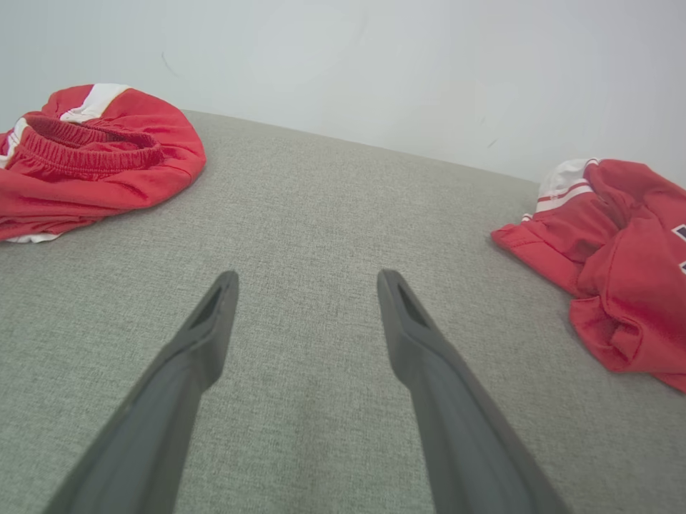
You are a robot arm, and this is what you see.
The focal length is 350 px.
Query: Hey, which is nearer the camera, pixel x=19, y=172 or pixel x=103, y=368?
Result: Pixel x=103, y=368
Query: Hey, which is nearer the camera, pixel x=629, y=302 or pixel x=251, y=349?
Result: Pixel x=251, y=349
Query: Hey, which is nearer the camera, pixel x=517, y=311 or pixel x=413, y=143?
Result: Pixel x=517, y=311
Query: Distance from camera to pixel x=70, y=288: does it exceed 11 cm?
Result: Yes
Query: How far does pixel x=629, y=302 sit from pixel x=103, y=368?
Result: Around 30.6 cm
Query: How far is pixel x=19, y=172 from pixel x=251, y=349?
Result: Around 19.4 cm
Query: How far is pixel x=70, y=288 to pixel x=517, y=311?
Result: Around 28.4 cm
